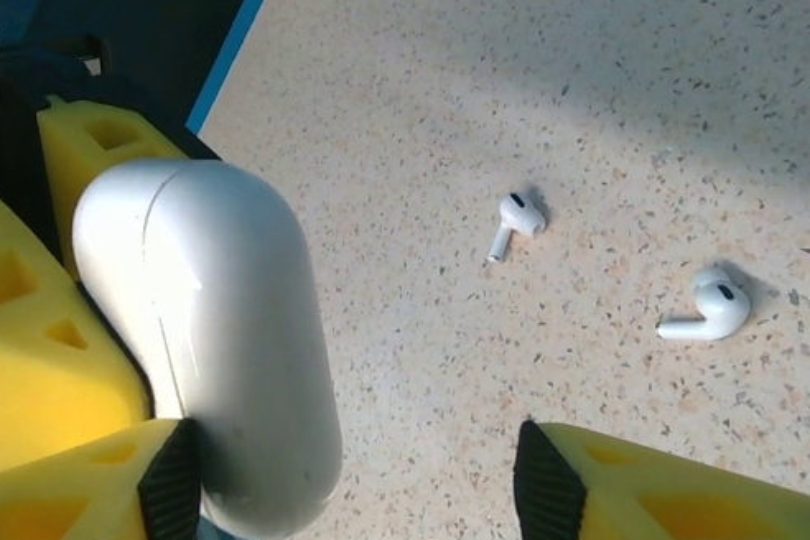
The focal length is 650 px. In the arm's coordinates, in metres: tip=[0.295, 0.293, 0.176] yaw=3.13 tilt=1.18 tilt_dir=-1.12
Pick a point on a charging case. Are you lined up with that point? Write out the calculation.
Charging case: pixel (209, 341)
Going straight down, the gripper lands at: (360, 455)
Error right in the image ≈ 0.002 m
Error up in the image ≈ 0.011 m
Image right, in the arm's axes = (cos(yaw), sin(yaw)) = (cos(3.13), sin(3.13)) = (-1.000, 0.012)
Image up, in the arm's axes = (-sin(yaw), cos(yaw)) = (-0.012, -1.000)
Move = error right × image right + error up × image up = 0.002 × (-1.000, 0.012) + 0.011 × (-0.012, -1.000) = (-0.002, -0.011) m
Goal = tip + move = (0.295, 0.293) + (-0.002, -0.011) = (0.293, 0.282) m
Length of the move = √((-0.002)² + (-0.011)²) = 0.011 m
Lined up (within 0.02 m)? 0.011 < 0.02, so yes
